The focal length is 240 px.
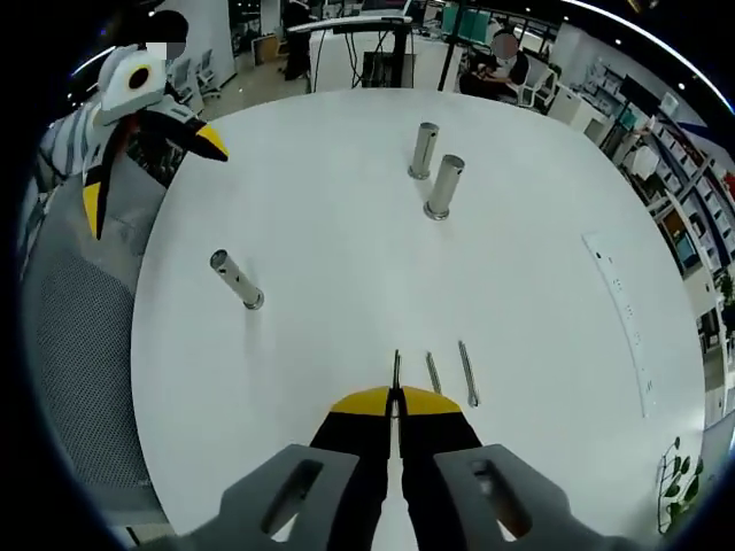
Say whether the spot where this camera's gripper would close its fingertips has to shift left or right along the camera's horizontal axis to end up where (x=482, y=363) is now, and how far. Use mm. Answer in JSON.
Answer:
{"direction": "right", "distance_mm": 74}

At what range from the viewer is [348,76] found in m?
1.382

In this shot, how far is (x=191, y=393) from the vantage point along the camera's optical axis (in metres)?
0.135

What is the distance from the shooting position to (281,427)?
13.8cm

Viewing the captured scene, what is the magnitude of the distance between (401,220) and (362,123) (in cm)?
20.8

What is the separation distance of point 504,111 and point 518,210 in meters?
0.390

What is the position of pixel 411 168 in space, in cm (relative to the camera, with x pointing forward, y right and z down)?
(25.5, 3.2, -12.8)

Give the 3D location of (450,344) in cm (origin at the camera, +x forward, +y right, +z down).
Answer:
(17.7, 5.2, 4.9)

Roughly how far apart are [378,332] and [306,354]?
56 millimetres

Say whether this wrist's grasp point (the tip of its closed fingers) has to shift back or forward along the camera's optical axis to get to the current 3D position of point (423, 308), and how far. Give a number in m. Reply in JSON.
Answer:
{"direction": "forward", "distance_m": 0.063}

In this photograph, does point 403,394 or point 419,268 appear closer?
point 403,394

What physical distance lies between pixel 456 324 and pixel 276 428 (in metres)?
0.158

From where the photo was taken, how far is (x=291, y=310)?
7.00 inches

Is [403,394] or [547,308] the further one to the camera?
[547,308]

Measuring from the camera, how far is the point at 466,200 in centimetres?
25.1

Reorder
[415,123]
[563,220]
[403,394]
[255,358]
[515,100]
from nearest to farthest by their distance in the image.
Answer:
[403,394]
[255,358]
[563,220]
[415,123]
[515,100]

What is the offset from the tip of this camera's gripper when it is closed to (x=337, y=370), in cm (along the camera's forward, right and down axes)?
(3.6, -3.7, 0.1)

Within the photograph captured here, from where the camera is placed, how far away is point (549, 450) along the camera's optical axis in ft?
0.448

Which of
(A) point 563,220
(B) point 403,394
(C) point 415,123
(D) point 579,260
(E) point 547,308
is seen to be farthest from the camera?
(C) point 415,123

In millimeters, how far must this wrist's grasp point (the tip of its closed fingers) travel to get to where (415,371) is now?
45

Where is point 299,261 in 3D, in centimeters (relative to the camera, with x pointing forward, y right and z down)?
(19.8, -7.1, -1.7)

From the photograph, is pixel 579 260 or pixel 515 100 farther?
pixel 515 100

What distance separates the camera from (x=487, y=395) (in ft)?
0.527

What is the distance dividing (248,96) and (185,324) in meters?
3.479

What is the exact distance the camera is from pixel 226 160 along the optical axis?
177 mm

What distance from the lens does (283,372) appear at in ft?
0.512

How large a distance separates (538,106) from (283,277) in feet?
11.440
